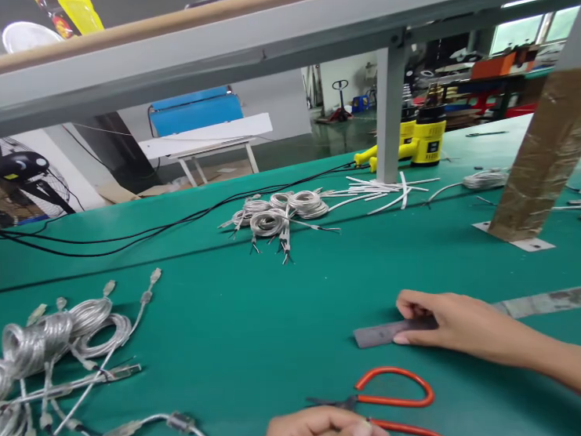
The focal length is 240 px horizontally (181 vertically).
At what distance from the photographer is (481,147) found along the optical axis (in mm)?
953

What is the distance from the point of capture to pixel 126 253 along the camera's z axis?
0.588 m

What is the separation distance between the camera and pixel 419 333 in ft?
0.962

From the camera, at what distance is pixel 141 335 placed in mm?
348

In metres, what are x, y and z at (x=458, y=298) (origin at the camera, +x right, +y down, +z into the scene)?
(0.176, 0.115, 0.295)

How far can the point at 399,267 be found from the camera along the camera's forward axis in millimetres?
433

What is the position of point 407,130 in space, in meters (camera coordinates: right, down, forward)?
(0.371, -0.381, 0.868)

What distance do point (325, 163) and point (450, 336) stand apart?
888mm

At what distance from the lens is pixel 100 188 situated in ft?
8.559

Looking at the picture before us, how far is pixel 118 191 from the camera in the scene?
274.8 cm

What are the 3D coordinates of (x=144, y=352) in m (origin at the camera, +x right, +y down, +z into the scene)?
(-0.209, 0.255, 0.322)

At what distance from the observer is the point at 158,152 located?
2.302 m

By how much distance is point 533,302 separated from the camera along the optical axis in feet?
1.126
